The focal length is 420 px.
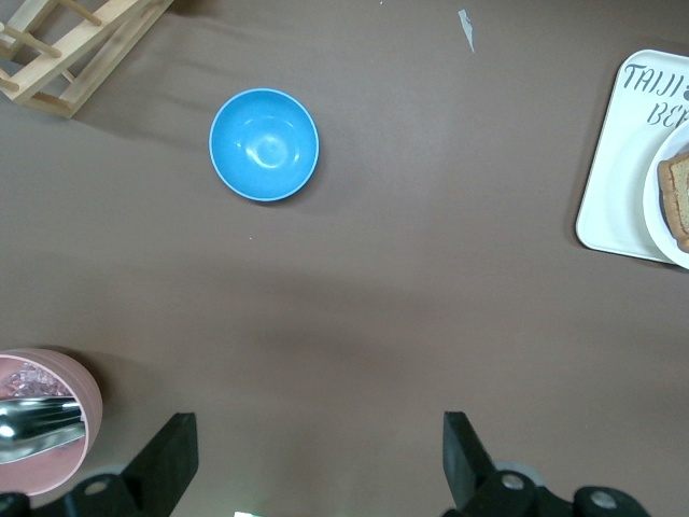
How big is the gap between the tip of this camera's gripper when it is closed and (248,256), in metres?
0.442

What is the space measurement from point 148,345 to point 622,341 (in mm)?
695

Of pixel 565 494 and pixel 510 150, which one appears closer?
pixel 510 150

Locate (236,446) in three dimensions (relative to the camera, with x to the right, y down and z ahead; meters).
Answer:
(-0.170, 0.279, 0.633)

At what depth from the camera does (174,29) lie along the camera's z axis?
1.734ft

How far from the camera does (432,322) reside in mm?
601

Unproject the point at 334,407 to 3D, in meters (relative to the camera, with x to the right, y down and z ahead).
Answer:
(-0.021, 0.216, 0.622)

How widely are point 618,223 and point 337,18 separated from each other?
47.1cm

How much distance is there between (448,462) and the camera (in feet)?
0.468

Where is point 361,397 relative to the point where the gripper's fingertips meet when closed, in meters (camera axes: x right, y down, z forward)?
(0.030, 0.138, 0.456)

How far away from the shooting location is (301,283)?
589 mm

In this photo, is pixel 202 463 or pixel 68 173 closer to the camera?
pixel 68 173

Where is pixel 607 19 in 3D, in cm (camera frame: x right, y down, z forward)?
(33.5, -31.4, 53.3)

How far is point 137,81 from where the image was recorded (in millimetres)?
539

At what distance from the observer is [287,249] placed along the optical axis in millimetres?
580

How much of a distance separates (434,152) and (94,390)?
22.36 inches

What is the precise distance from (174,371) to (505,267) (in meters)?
0.501

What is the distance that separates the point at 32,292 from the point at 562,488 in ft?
2.768

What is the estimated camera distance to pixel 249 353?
23.88 inches

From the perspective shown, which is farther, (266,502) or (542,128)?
(266,502)

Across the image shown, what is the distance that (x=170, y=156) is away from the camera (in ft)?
1.825

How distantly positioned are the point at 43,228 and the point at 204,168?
9.50 inches

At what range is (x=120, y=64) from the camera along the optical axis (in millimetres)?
535

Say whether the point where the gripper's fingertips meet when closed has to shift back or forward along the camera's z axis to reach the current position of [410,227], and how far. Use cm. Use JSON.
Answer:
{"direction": "forward", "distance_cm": 41.3}

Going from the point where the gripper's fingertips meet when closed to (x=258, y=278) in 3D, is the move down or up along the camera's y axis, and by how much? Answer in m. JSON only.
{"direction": "up", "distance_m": 0.041}
